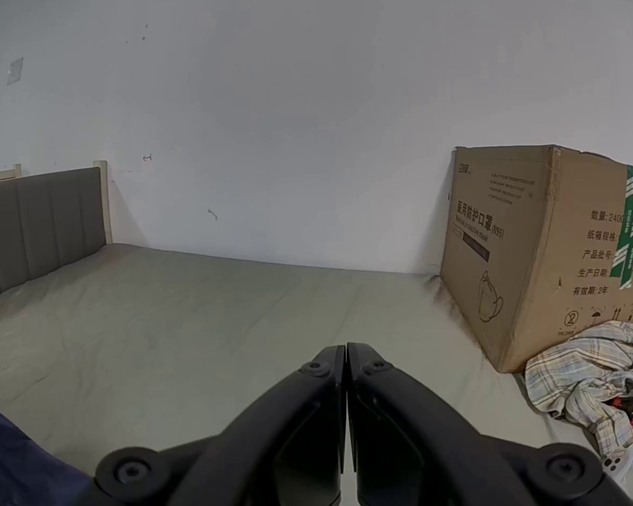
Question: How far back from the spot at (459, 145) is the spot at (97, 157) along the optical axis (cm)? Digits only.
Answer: 20.3

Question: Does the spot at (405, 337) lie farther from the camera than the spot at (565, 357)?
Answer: yes

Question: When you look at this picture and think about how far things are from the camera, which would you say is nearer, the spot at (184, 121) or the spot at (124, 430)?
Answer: spot at (124, 430)

